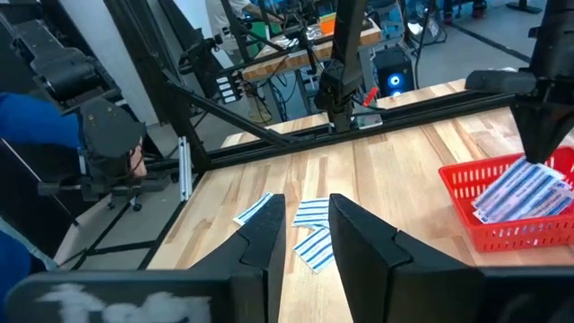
Moving straight along its axis, the tool tip reaches the level of the striped packet seen at (x=311, y=216) after 32.5cm.
The side offset from the fingertips to the blue-striped packet seen at (x=314, y=249) works out to 3.2cm to the right.
The left/right displacement of the red basket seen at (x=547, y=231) relative to the tool tip is 26.2cm to the right.
From the hand camera's perspective, the striped packet seen at (x=311, y=216) is offset from the gripper centerline by 20.4cm down.
The forward offset of the blue-striped packet seen at (x=314, y=249) from the gripper's fingertips along the tool axis is 25.4cm.
